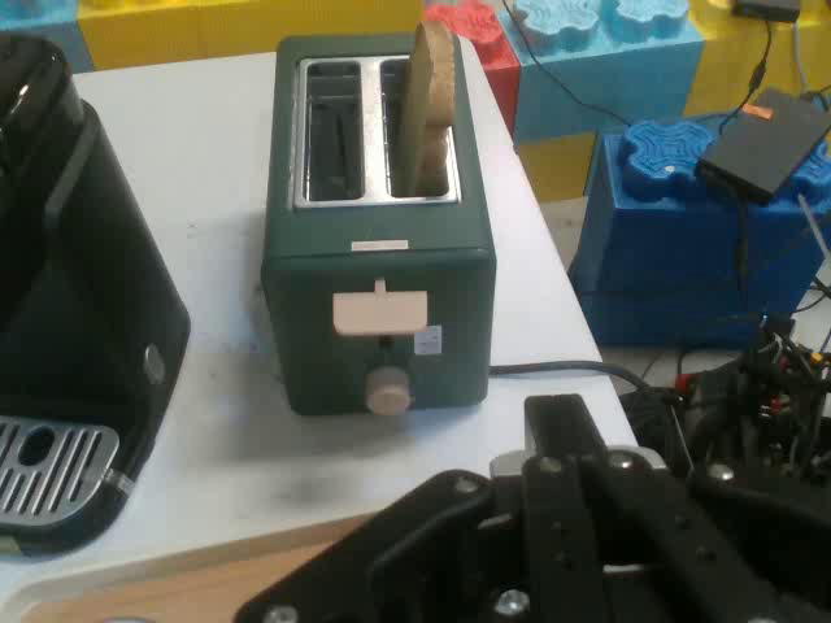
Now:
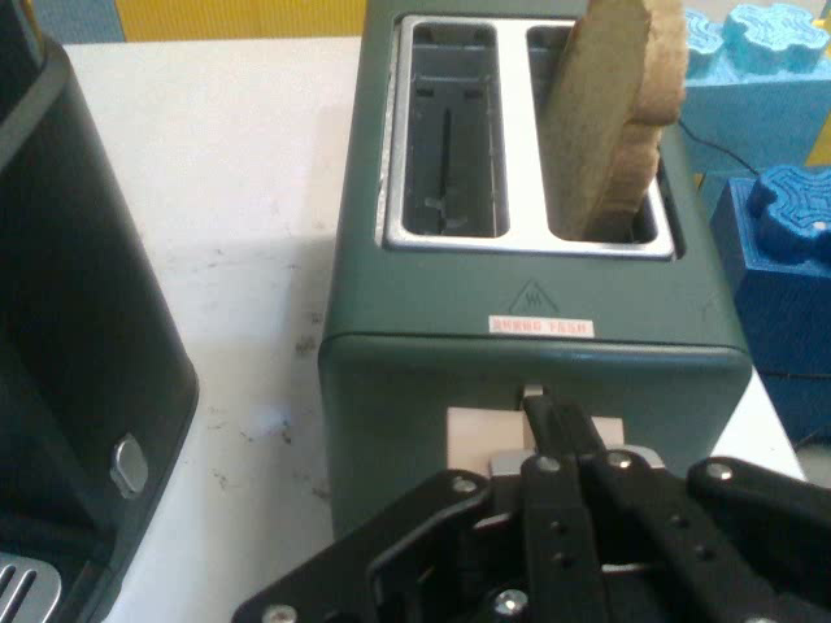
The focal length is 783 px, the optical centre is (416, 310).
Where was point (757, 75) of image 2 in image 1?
[630, 44]
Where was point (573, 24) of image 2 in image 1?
[408, 57]
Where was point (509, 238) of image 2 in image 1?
[364, 198]
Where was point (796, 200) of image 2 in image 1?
[652, 149]
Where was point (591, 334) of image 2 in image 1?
[407, 247]
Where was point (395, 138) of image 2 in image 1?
[297, 143]
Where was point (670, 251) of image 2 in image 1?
[457, 198]
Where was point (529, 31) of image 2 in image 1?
[382, 64]
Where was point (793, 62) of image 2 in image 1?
[660, 30]
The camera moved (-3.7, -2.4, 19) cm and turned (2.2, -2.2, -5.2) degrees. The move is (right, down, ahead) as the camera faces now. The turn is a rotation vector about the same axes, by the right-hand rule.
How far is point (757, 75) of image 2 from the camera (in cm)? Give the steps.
Match in image 1: (630, 44)
Lens distortion: small
Without the rotation = (630, 44) rotated by (-2.2, 2.2, 5.2) degrees = (682, 96)
Shift in x = 682 − 757 = -75 px
Pixels from centre = 682 − 416 = 266 px
Depth = (focal length × move right − pixels from centre × move ahead) / shift = (783 × (-3.7) − 266 × 19) / (-75) = (-2897.1 − 5054) / (-75) = -7951.1 / (-75) = 106.0 cm
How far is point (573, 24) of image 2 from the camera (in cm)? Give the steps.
Match in image 1: (408, 57)
Lens distortion: small
Without the rotation = (408, 57) rotated by (-2.2, 2.2, 5.2) degrees = (459, 91)
Shift in x = 459 − 573 = -114 px
Pixels from centre = 459 − 416 = 43 px
Depth = (focal length × move right − pixels from centre × move ahead) / shift = (783 × (-3.7) − 43 × 19) / (-114) = (-2897.1 − 817) / (-114) = -3714.1 / (-114) = 32.6 cm
